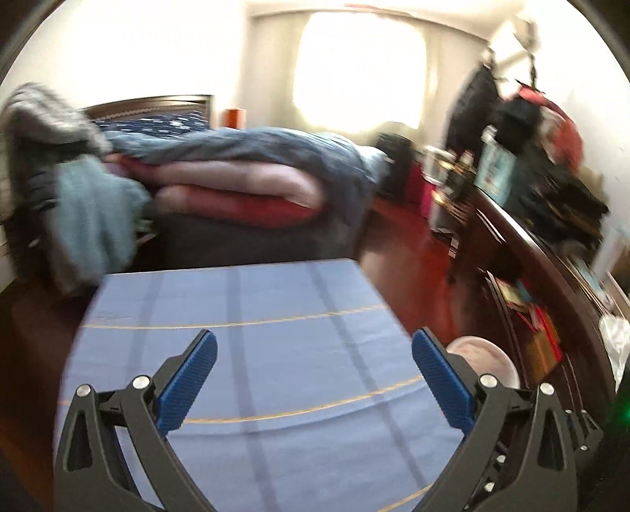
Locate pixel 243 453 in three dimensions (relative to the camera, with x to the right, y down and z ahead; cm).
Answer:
(-7.9, 20.8, 19.2)

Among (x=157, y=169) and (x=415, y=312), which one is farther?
(x=415, y=312)

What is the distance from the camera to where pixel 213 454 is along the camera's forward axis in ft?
0.600

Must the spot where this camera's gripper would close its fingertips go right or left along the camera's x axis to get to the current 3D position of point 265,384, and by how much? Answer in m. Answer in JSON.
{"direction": "left", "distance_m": 0.064}

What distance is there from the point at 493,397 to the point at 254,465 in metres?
0.248

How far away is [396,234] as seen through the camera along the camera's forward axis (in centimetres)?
189.8

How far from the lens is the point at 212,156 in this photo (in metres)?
0.589

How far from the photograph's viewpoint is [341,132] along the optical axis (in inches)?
105.87

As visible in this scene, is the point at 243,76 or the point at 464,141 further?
the point at 243,76

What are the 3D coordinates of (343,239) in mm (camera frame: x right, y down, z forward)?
(76, -62, 665)

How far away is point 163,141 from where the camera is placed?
2.154ft

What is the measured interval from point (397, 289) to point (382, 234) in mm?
663

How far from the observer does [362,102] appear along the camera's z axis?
7.947 feet

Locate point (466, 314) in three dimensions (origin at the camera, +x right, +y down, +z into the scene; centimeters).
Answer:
(72.6, 25.1, 98.4)

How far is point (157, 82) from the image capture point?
1451 mm

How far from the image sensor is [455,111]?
45.19 inches

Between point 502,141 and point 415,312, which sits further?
point 415,312

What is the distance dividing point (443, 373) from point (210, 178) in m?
0.673

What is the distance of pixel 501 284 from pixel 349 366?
844 mm

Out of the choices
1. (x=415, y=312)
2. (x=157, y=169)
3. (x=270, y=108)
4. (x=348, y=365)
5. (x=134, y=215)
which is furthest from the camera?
(x=270, y=108)

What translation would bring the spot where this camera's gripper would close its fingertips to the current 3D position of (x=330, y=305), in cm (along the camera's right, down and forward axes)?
(2.5, 4.1, 28.2)

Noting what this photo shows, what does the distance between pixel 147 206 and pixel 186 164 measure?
0.717 ft

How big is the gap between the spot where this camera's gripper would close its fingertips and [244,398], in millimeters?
200

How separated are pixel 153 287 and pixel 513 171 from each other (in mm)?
1242

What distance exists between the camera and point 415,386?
286mm

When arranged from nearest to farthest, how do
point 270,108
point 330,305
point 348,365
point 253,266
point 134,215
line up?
point 348,365 → point 330,305 → point 253,266 → point 134,215 → point 270,108

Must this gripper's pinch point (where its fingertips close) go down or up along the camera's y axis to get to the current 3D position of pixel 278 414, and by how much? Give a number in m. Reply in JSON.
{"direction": "down", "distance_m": 0.145}
